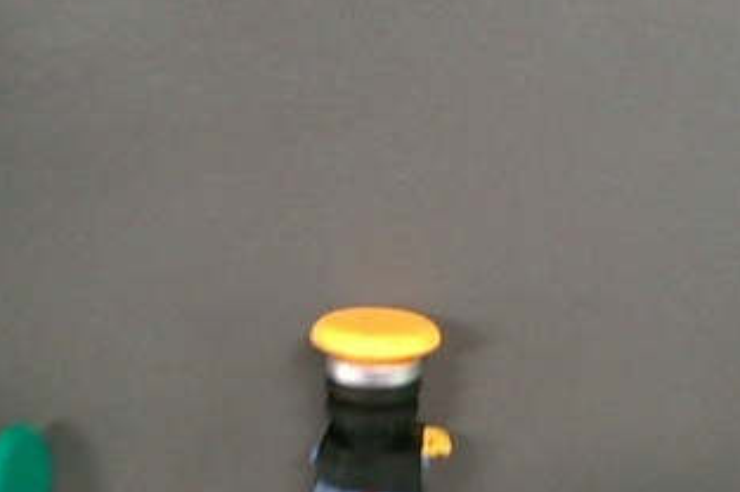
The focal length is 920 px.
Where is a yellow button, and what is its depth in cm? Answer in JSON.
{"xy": [370, 337], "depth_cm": 26.6}
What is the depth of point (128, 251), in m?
0.299
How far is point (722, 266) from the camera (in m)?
0.288
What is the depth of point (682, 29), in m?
0.277
